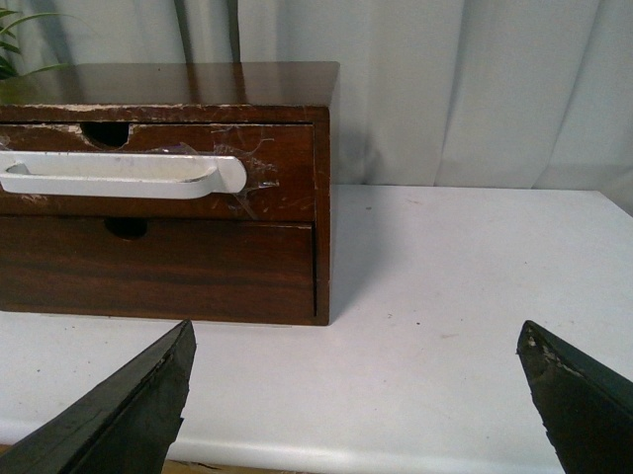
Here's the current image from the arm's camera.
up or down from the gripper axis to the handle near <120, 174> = down
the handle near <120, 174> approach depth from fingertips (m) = 0.22
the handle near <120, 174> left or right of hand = left
